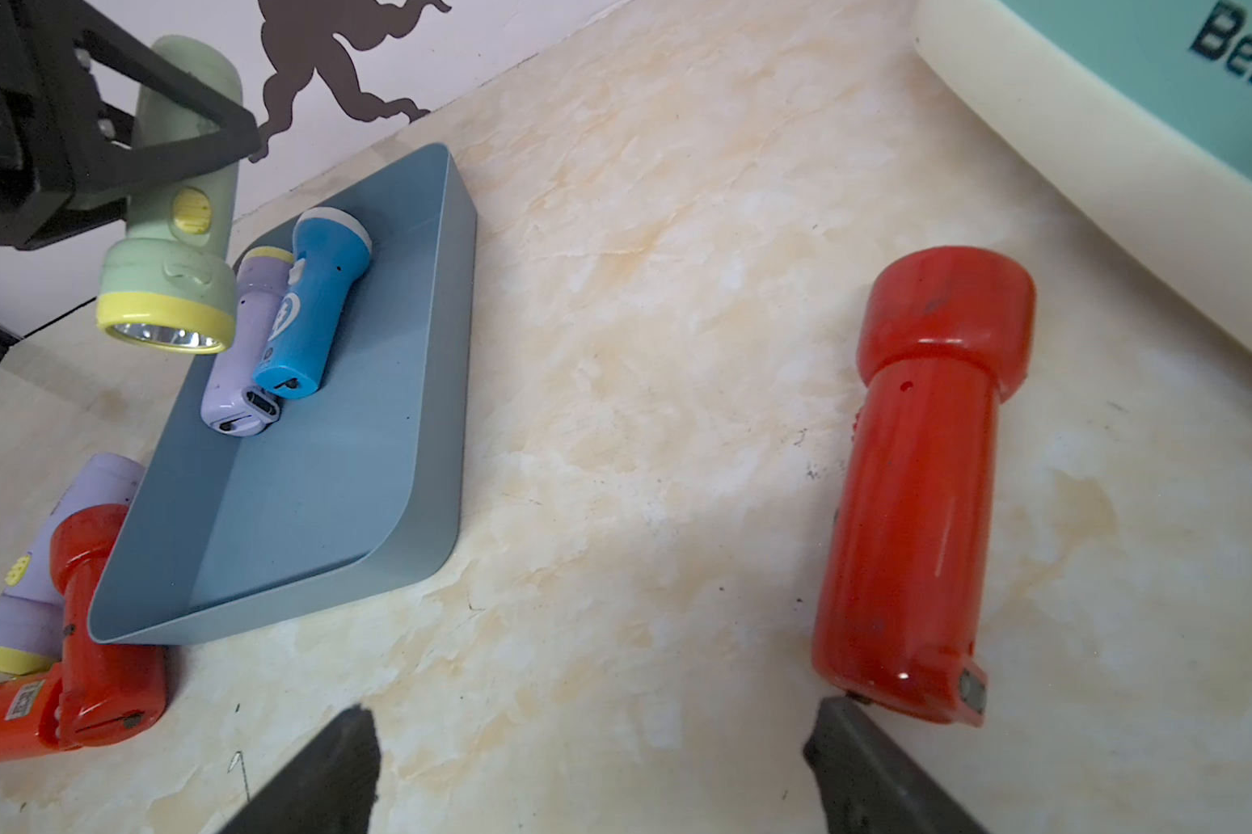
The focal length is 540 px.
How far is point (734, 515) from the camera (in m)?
0.200
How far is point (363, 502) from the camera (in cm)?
27.9
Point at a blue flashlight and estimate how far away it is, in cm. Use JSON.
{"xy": [332, 244], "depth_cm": 35.2}
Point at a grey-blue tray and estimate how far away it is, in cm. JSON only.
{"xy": [294, 520], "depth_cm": 29.4}
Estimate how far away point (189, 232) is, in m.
0.222
